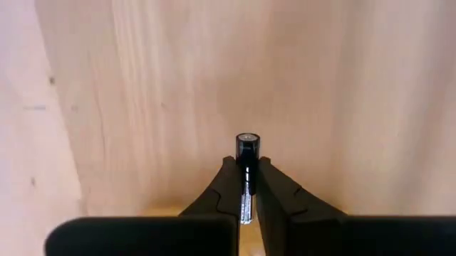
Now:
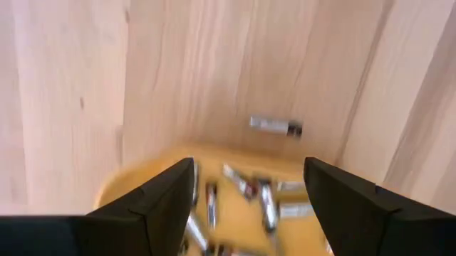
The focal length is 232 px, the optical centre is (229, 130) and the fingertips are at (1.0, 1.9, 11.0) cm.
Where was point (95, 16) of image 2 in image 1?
[16, 87]
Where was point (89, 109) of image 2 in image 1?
[42, 188]
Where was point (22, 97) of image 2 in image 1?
out of view
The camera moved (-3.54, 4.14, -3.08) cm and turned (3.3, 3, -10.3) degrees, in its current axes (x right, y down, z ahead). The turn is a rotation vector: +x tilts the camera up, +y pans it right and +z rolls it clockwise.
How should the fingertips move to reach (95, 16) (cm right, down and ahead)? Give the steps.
Same point in image 1: (16, 87)
Lens distortion: small
Without the rotation = (16, 87) rotated by (-3.3, -3, 10.3) degrees = (6, 59)
Shift in x = 6 - 95 = -89 px
Pixels from centre = 6 - 229 = -223 px
Depth = (focal length * move right - pixels from centre * move ahead) / shift = (232 * (-3.54) - (-223) * (-3.08)) / (-89) = (-821.28 - 686.84) / (-89) = -1508.12 / (-89) = 16.9 cm
Right of the camera ≈ -9.9 cm
Down from the camera ≈ -8.4 cm
Offset = (right, down, depth) - fingertips = (-9.9, -8.4, 16.9) - (1.0, 1.9, 11.0) = (-10.9, -10.3, 5.9) cm
Is that point where the fingertips would close? no
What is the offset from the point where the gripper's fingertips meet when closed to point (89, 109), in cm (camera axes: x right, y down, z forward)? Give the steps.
Same point in image 1: (42, 188)
Lens distortion: small
Without the rotation = (42, 188) rotated by (-3.3, -3, 10.3) degrees = (9, 168)
Shift in x = 9 - 89 = -80 px
Pixels from centre = 9 - 229 = -220 px
Depth = (focal length * move right - pixels from centre * move ahead) / shift = (232 * (-3.54) - (-220) * (-3.08)) / (-80) = (-821.28 - 677.6) / (-80) = -1498.88 / (-80) = 18.7 cm
Right of the camera ≈ -11.4 cm
Down from the camera ≈ -1.7 cm
Offset = (right, down, depth) - fingertips = (-11.4, -1.7, 18.7) - (1.0, 1.9, 11.0) = (-12.4, -3.6, 7.7) cm
Is that point where the fingertips would close? no
